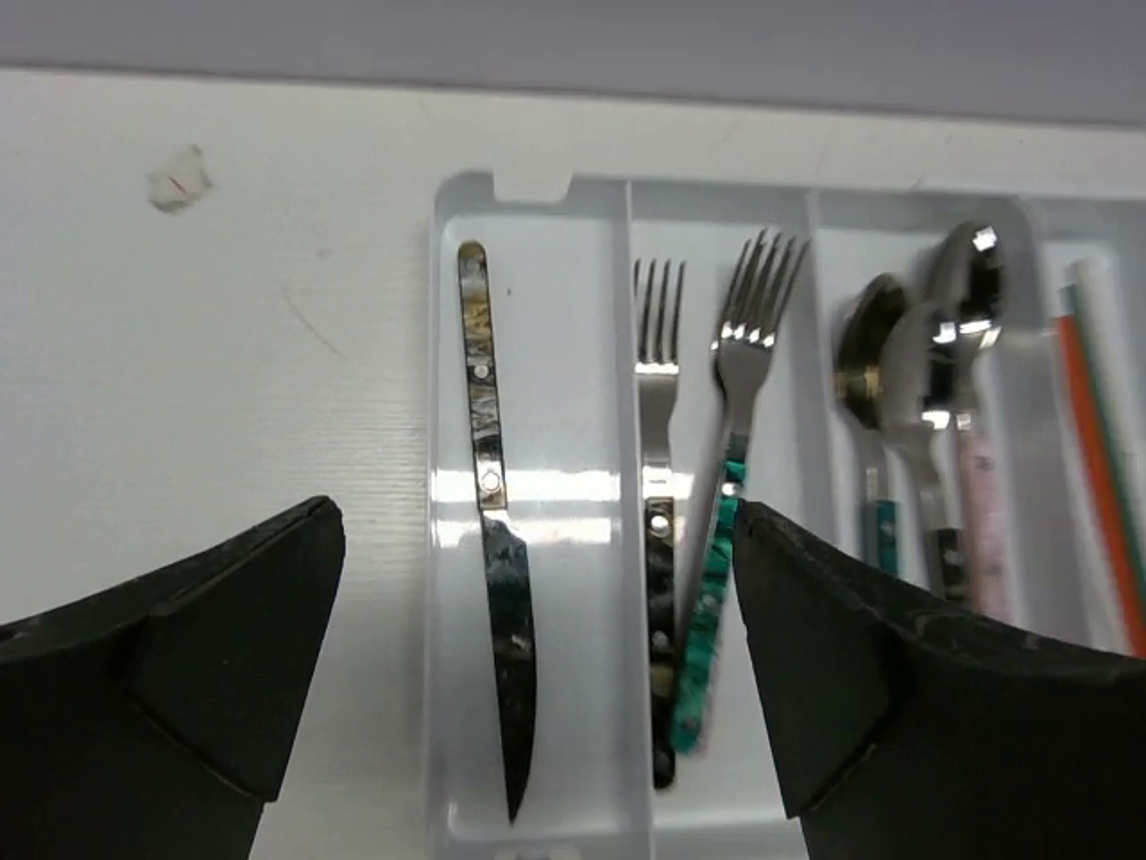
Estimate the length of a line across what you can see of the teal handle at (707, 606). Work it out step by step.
Real span ≈ 12.6 cm
Endpoints: (682, 753), (737, 443)
Span in pixels = √((737 − 682)² + (753 − 443)²) = 315 px
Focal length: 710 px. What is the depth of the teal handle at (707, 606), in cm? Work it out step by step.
Distance from the camera = focal length × real span / span in pixels = 710 × 12.6 / 315 = 28.4 cm
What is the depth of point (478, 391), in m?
0.295
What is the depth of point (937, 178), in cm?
34.9
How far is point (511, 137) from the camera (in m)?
0.324
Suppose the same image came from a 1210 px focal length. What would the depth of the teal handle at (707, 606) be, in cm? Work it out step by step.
Distance from the camera = focal length × real span / span in pixels = 1210 × 12.6 / 315 = 48.4 cm
